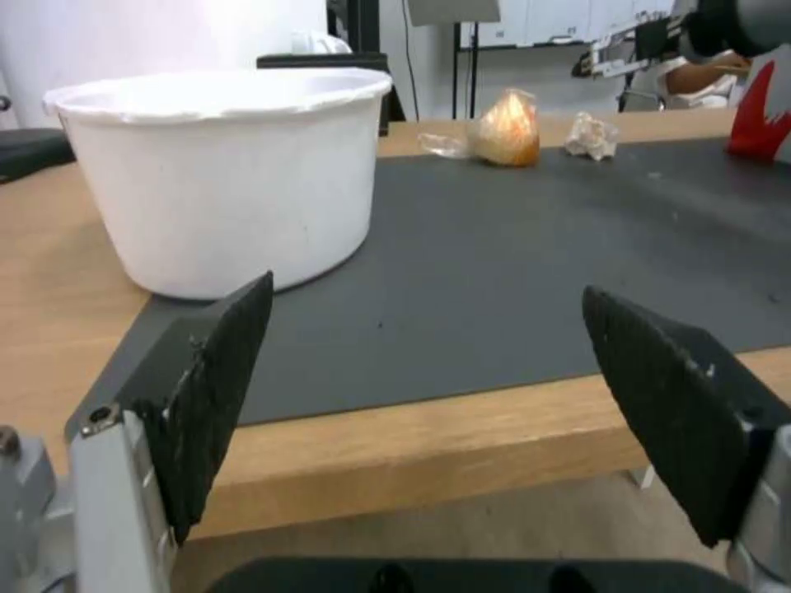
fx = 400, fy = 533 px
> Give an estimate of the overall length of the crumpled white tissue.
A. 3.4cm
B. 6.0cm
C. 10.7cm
B.
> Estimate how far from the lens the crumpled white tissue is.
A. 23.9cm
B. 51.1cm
B.
